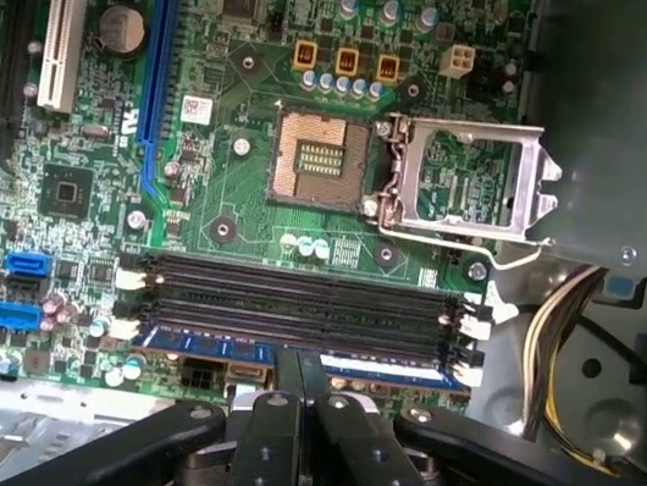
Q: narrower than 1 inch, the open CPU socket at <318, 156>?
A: no
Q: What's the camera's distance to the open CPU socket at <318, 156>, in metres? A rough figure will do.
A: ~0.22 metres
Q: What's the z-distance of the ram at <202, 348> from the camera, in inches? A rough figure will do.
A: ~8 inches
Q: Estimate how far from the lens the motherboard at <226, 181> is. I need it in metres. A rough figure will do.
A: ~0.22 metres
